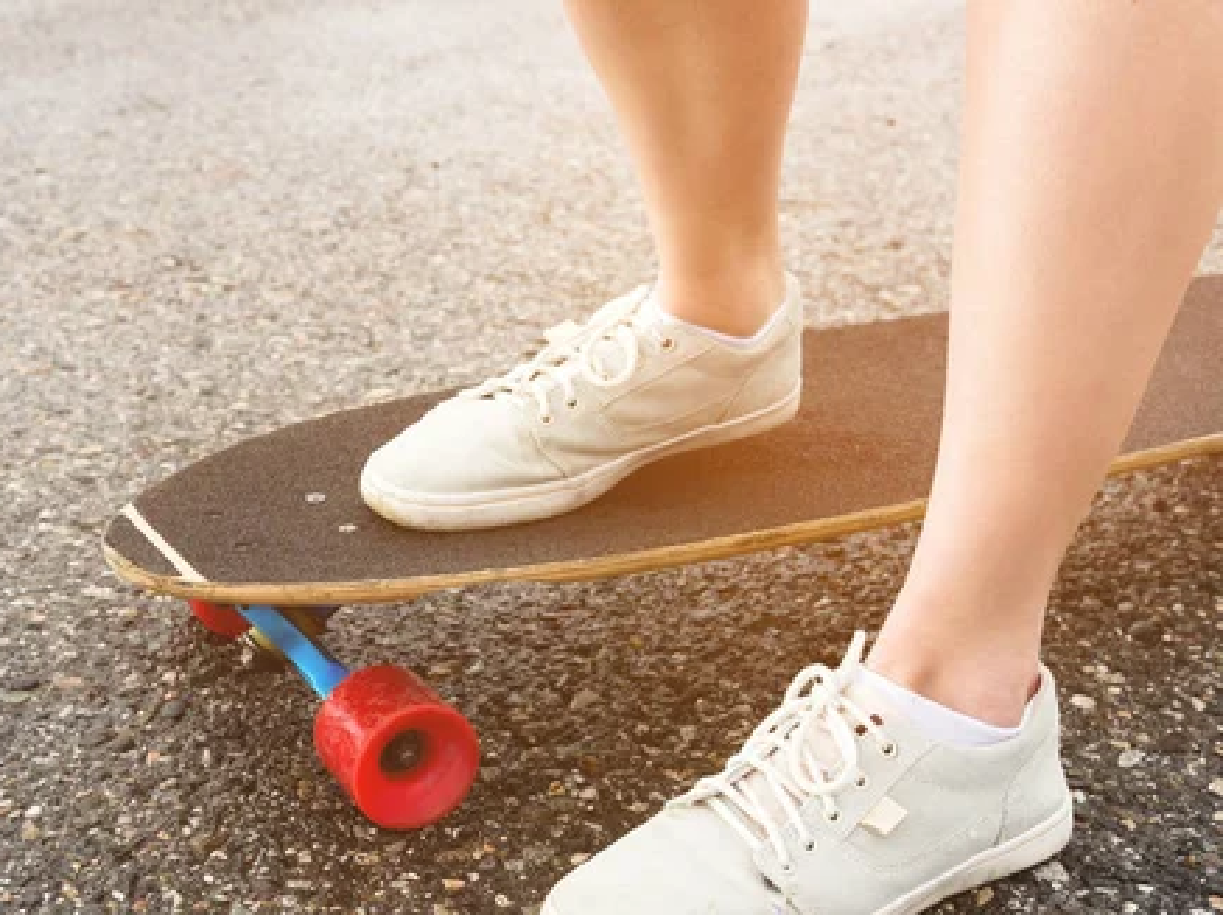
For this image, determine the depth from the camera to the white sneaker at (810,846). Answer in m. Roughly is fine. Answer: 1.04 m
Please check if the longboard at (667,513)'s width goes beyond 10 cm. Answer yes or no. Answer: Yes
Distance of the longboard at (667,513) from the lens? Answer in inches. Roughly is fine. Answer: 49 in
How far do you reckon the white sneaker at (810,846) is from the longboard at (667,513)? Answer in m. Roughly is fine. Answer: 0.25 m
